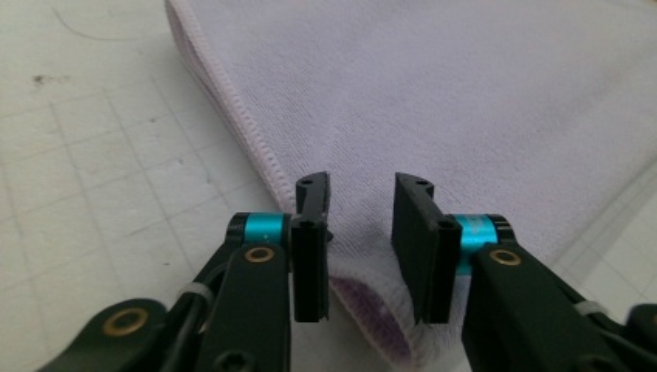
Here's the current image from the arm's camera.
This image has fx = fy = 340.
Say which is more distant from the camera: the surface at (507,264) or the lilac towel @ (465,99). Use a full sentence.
Ranking the surface at (507,264) and the lilac towel @ (465,99) by depth, the farther comes out as the lilac towel @ (465,99).
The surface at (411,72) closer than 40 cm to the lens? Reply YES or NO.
YES.
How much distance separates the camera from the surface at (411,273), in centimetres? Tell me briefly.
The depth of the surface at (411,273) is 8.8 cm.
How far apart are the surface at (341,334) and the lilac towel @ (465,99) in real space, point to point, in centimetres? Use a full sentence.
distance from the surface at (341,334) to the lilac towel @ (465,99) is roughly 14.0 cm
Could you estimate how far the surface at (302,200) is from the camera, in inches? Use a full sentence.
In this image, the depth of the surface at (302,200) is roughly 3.5 in.
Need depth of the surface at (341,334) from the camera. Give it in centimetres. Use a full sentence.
In camera coordinates, the surface at (341,334) has a depth of 9.6 cm.
